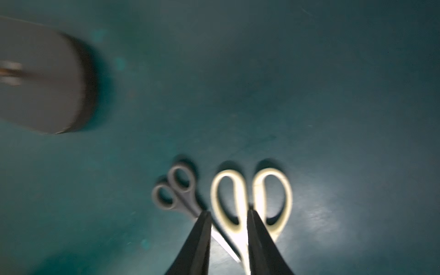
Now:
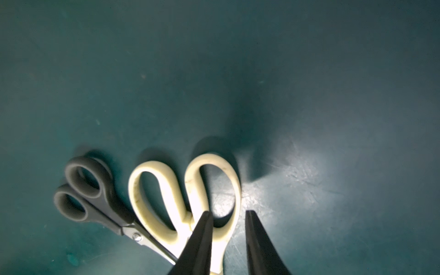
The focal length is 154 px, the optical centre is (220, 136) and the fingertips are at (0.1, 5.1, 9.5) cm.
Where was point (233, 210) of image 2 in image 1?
[282, 211]
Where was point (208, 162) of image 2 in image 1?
[272, 173]
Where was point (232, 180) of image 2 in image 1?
[286, 188]
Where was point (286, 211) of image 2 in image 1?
[321, 216]
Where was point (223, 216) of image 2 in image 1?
[274, 216]
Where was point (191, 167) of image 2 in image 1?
[260, 175]
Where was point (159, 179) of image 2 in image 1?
[236, 182]
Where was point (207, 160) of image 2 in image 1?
[271, 172]
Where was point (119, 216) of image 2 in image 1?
[198, 207]
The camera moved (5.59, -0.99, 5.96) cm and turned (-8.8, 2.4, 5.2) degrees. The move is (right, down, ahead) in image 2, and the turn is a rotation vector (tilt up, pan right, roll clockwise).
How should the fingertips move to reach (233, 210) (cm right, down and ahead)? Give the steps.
In image 1: (282, 211)
Lens distortion: small
With the camera's turn undone = (282, 211) rotated by (8.8, -2.4, -5.2) degrees = (276, 178)
Parallax in x = 276 − 233 = 43 px
Pixels from centre = 276 − 220 = 56 px
Depth = (focal length × move right − pixels from centre × move ahead) ÷ parallax = (154 × 5.59 − 56 × 5.96) ÷ 43 = (860.86 − 333.76) ÷ 43 = 527.1 ÷ 43 = 12.3 cm
Right of the camera ≈ 1.0 cm
Down from the camera ≈ 5.5 cm
From the fingertips = (right, down, depth) − fingertips = (1.0, 5.5, 12.3) − (0.1, 5.1, 9.5) = (0.9, 0.4, 2.8) cm
Between the fingers? no
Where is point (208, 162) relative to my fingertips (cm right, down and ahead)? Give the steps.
In image 1: (272, 173)
Lens distortion: small
With the camera's turn undone = (272, 173) rotated by (8.8, -2.4, -5.2) degrees = (266, 144)
Parallax in x = 266 − 208 = 58 px
Pixels from centre = 266 − 220 = 46 px
Depth = (focal length × move right − pixels from centre × move ahead) ÷ parallax = (154 × 5.59 − 46 × 5.96) ÷ 58 = (860.86 − 274.16) ÷ 58 = 586.7 ÷ 58 = 10.1 cm
Right of the camera = (x − centre x) × depth ÷ focal length = (208 − 220) × 10.1 ÷ 154 = -0.8 cm
Down from the camera = (y − centre y) × depth ÷ focal length = (162 − 136) × 10.1 ÷ 154 = 1.7 cm
From the fingertips = (right, down, depth) − fingertips = (-0.8, 1.7, 10.1) − (0.1, 5.1, 9.5) = (-0.9, -3.4, 0.6) cm
Between the fingers? no
